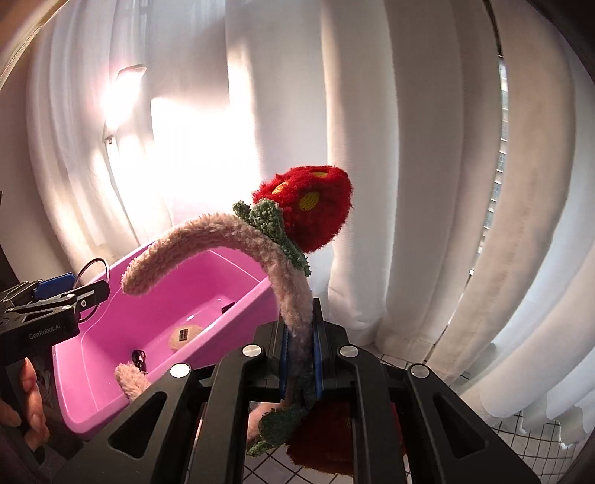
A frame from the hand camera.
Prompt: I want to know how far the surface at (x=180, y=171) is from the surface at (x=257, y=162).
(1) 534 millimetres
(2) 859 millimetres
(3) 332 millimetres
(4) 206 millimetres
Response: 4

Prompt: Roughly how far is the surface at (x=411, y=197) from the surface at (x=450, y=300) in the actual scene?
(1) 131 millimetres
(2) 63 millimetres
Response: 1

Prompt: Which is more close to camera, the surface at (x=411, y=197) or the surface at (x=180, y=171)?
(1) the surface at (x=180, y=171)
(2) the surface at (x=411, y=197)
Response: 2

Prompt: Tell me how far into the scene the surface at (x=151, y=91) sits, measured from the camera.
(1) 526 millimetres
(2) 256 millimetres
(3) 2214 millimetres
(4) 1079 millimetres
Response: 2

Prompt: what is distance between the surface at (x=163, y=327) and the surface at (x=260, y=174)
(1) 364 millimetres
(2) 746 millimetres
Response: 1

